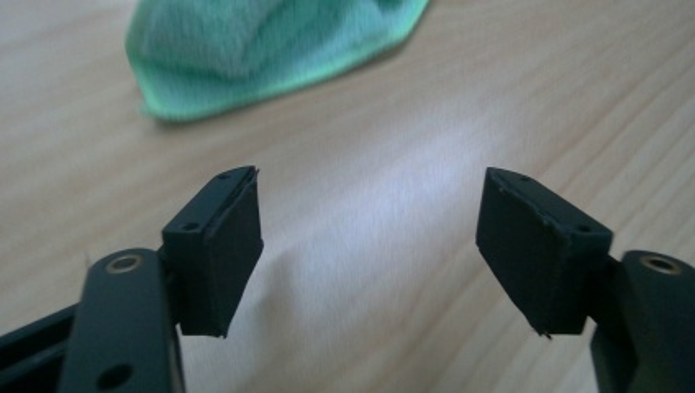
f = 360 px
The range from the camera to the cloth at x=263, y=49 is sixteen centimetres.
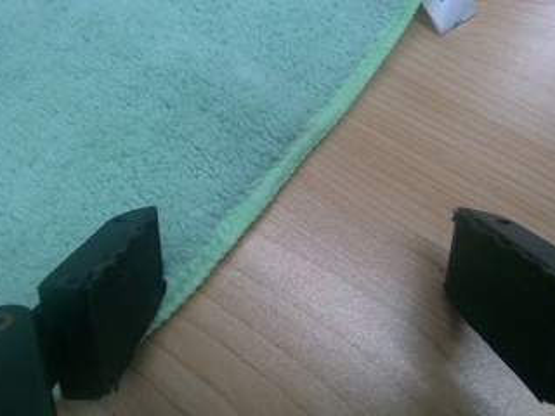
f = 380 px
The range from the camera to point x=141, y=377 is nine centimetres.
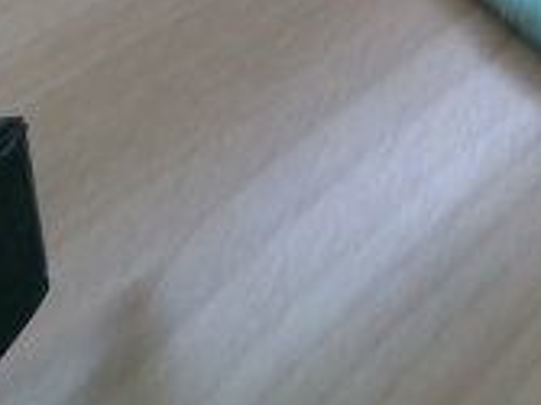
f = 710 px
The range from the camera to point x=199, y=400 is twelve centimetres.
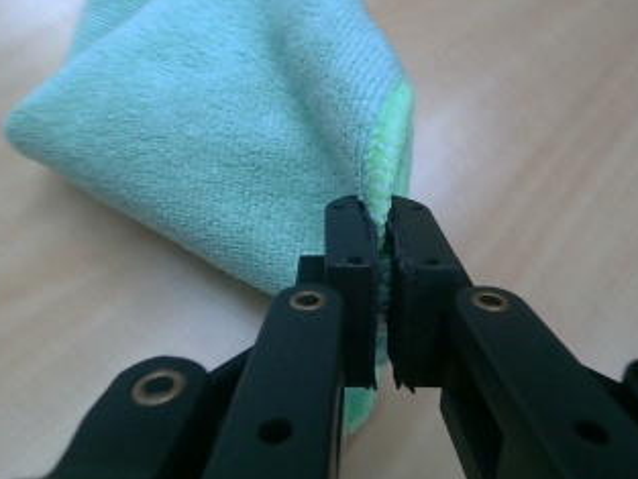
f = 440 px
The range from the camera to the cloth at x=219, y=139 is fifteen centimetres.
